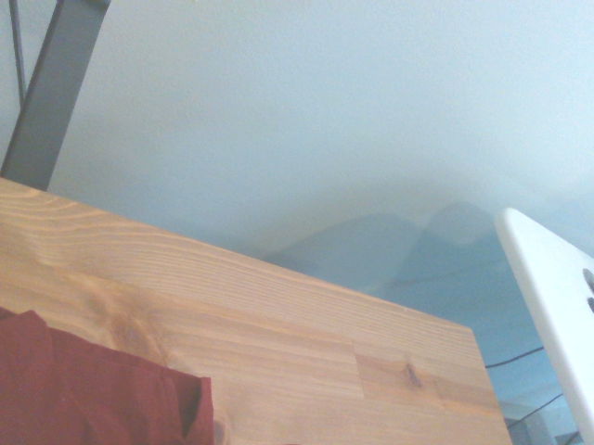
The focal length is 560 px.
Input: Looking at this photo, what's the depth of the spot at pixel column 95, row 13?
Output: about 39.7 cm
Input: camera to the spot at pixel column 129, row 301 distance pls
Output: about 30.3 cm
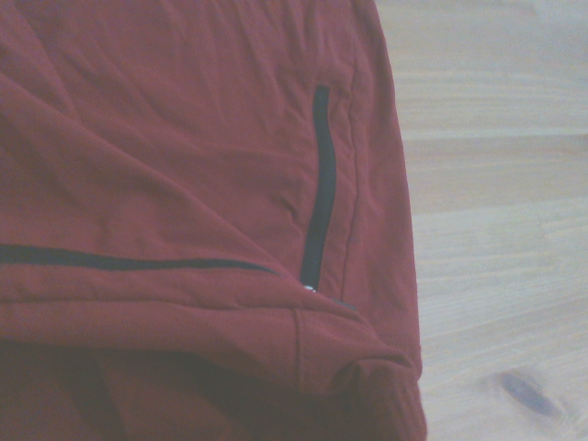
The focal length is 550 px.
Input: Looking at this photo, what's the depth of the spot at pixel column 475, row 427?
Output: about 28.6 cm
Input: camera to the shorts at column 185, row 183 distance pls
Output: about 25.5 cm
